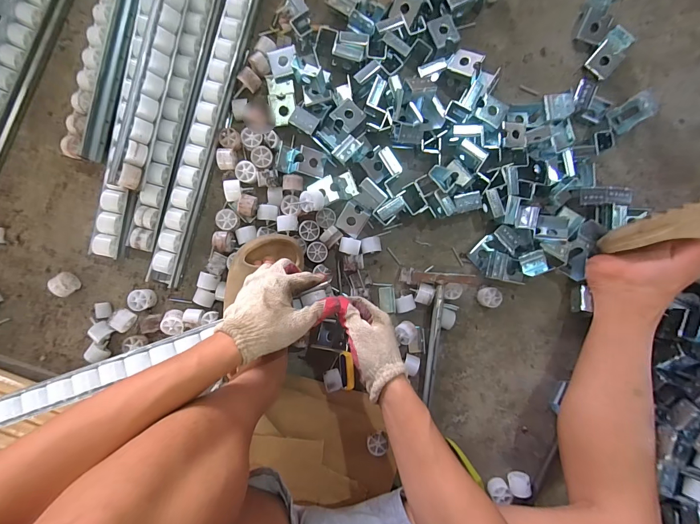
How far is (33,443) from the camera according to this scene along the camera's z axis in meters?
0.263

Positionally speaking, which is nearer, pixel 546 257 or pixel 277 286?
pixel 277 286

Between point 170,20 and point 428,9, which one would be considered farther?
point 428,9

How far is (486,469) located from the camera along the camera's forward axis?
59.5cm

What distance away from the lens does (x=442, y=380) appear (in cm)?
59.6

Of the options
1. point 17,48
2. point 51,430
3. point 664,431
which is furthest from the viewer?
point 17,48

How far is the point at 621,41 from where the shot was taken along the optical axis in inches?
23.97

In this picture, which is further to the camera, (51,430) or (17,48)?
(17,48)

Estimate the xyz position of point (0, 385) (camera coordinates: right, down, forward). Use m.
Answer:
(-0.595, 0.211, 0.571)

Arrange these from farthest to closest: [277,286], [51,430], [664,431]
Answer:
[664,431], [277,286], [51,430]

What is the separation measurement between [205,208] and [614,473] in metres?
0.721

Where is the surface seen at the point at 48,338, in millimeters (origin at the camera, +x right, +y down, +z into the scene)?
(-510, 130, 568)

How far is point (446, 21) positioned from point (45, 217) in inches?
29.73

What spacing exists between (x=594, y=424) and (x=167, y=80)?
32.11 inches

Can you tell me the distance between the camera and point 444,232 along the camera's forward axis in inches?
23.76

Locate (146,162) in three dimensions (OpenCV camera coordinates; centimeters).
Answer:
(-31.6, -15.5, 52.2)

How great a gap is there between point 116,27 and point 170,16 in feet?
0.341

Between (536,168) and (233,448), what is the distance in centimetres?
60.5

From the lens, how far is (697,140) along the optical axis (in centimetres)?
63.3

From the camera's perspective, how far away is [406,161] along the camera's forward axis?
0.600m

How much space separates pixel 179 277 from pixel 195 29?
1.323 ft

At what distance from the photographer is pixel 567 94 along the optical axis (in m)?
0.572

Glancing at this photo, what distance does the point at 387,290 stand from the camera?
0.589 meters
